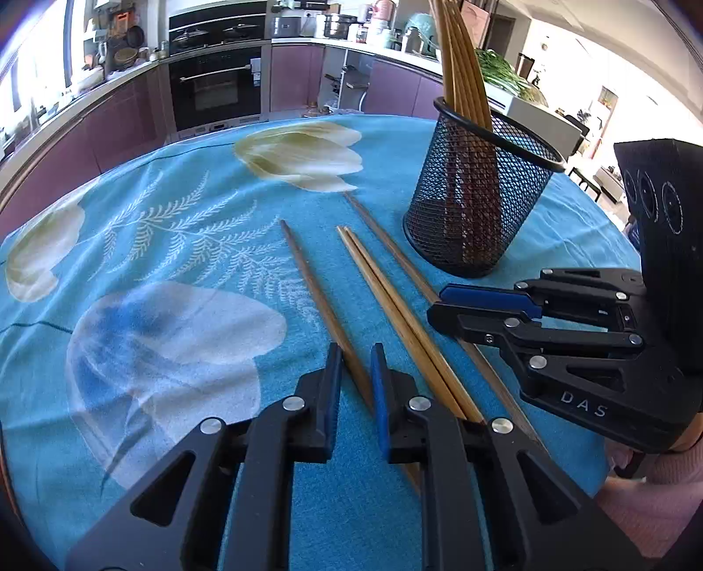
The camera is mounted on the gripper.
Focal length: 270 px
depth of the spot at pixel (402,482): 3.7 inches
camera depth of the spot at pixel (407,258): 6.9 inches
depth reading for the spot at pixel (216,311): 5.2 inches
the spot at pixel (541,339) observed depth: 3.5 inches
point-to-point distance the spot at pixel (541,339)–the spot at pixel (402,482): 3.4 inches
